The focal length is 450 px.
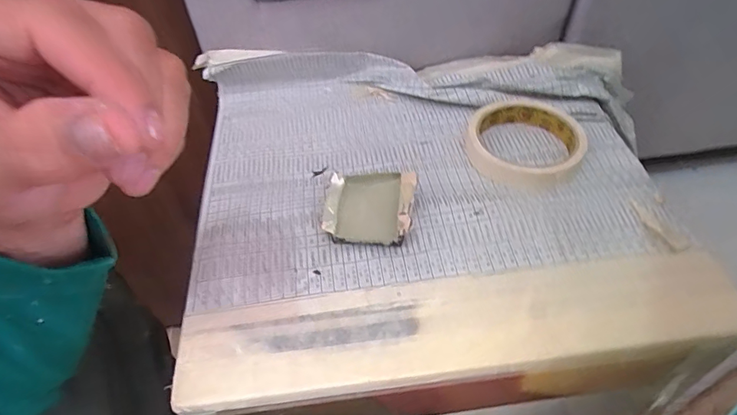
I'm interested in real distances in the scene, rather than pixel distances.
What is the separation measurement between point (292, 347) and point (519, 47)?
351 millimetres

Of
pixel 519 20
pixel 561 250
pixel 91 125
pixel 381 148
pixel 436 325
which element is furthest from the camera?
pixel 519 20

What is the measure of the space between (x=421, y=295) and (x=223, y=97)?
0.921ft

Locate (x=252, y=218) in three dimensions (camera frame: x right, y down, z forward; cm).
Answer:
(-8.6, 0.8, 33.3)

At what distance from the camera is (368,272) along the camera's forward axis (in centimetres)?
30.2

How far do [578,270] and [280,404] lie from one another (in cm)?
20.4

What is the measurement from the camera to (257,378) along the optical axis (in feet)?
0.84

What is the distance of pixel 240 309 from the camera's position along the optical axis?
0.941 ft

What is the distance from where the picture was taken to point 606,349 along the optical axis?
0.26 m

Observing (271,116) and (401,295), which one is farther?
(271,116)

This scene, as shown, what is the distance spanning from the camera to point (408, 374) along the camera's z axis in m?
0.26

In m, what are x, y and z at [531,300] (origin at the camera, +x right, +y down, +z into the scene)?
(0.102, 0.058, 0.284)

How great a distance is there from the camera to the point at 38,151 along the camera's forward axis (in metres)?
0.12

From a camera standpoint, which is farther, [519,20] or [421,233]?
[519,20]

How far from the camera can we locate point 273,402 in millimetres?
258

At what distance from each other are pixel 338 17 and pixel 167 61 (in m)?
0.27

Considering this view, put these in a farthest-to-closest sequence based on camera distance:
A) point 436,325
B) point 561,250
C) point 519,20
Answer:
point 519,20 > point 561,250 > point 436,325

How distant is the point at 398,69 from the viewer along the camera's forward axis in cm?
42.7

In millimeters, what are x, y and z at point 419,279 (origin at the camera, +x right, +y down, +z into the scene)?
(33, 47, 297)

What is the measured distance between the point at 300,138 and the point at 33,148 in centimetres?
28.5

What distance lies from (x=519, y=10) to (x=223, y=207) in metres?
0.32

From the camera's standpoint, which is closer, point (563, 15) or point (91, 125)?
point (91, 125)

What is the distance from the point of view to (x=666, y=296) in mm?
278
